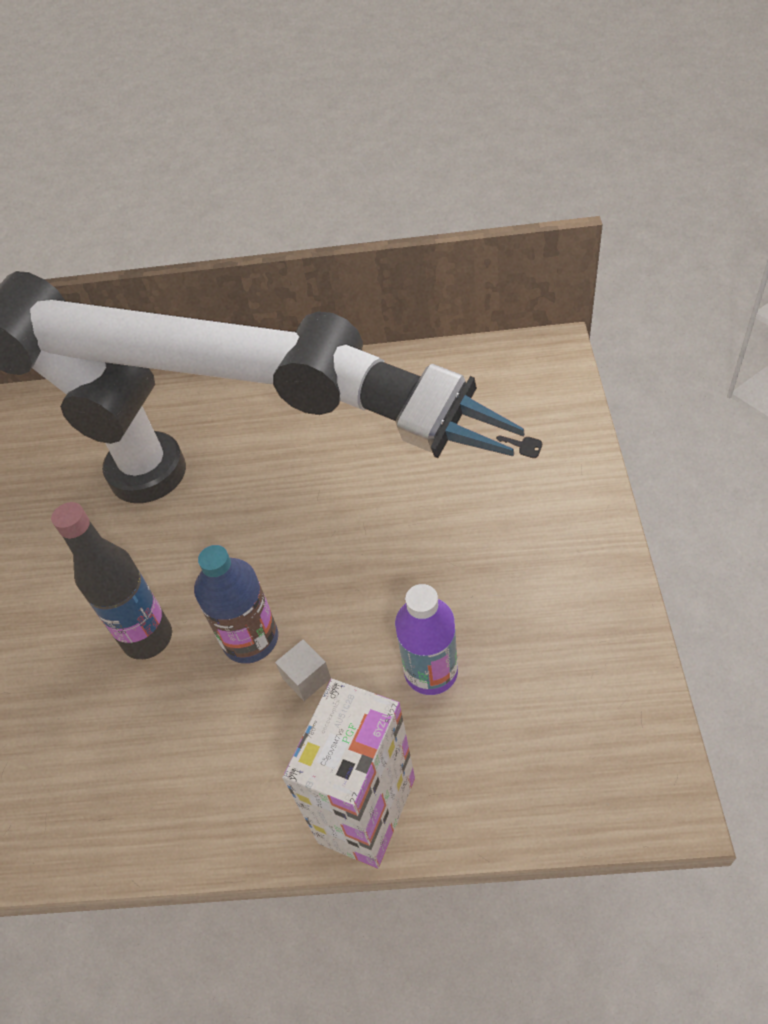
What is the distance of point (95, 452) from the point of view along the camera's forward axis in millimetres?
1169

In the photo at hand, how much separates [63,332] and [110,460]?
220 mm

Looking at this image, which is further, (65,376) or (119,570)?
(65,376)

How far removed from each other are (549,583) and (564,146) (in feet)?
7.126

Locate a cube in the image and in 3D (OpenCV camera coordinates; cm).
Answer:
(303, 670), at (-8.4, 16.5, 88.9)

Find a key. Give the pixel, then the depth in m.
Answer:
[524, 445], 0.871 m

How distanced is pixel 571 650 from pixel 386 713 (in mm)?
291

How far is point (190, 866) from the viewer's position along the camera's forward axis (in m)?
0.816

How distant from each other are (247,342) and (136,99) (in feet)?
9.089

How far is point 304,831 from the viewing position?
2.706 feet

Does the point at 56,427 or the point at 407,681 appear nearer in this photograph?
the point at 407,681

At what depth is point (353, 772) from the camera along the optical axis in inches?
26.53

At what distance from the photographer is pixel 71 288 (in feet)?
3.767

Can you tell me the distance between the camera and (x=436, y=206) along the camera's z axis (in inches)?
101.46

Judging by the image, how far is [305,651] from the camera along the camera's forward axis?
2.960ft

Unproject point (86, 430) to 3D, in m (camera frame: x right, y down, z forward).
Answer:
(-0.354, -0.097, 1.013)

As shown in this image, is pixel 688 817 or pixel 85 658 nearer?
pixel 688 817

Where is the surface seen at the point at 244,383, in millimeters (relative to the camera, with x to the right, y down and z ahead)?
(-200, -185, 1223)

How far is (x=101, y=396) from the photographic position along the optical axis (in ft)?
3.176
